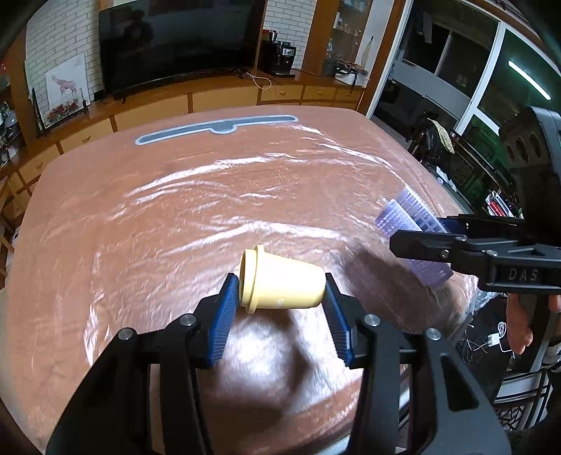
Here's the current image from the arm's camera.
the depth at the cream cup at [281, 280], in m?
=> 0.099 meters
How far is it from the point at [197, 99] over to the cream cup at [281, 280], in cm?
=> 157.6 centimeters
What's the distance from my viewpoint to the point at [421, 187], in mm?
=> 290 millimeters
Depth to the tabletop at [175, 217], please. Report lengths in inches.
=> 7.1 inches
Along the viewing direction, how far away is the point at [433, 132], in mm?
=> 1210 millimeters
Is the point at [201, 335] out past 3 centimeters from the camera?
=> Yes
